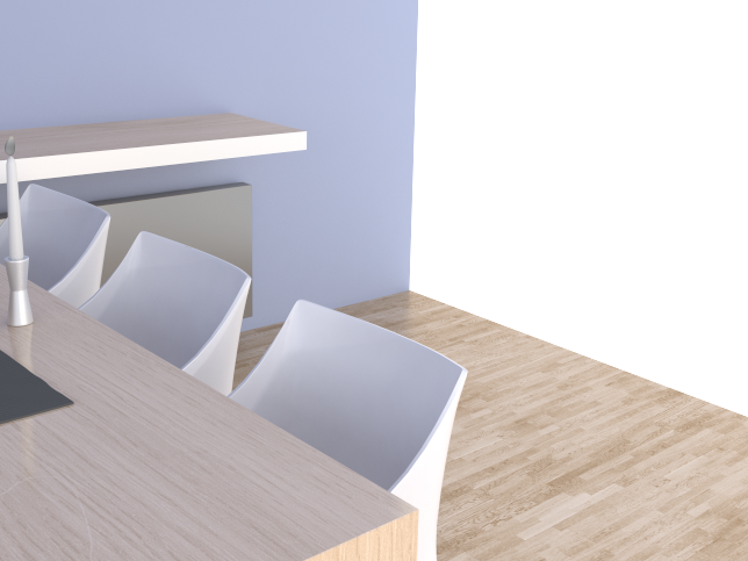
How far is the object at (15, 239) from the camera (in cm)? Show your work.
Edge pixels: (9, 136), (20, 326)
Physical size ≈ 34.1 cm
Size in the image = √((20 − 9)² + (326 − 136)²) = 190 px
Focal length ≈ 1030 px
Distance from the camera = focal length × physical size / size in the image = 1030 × 34.1 / 190 = 184.9 cm
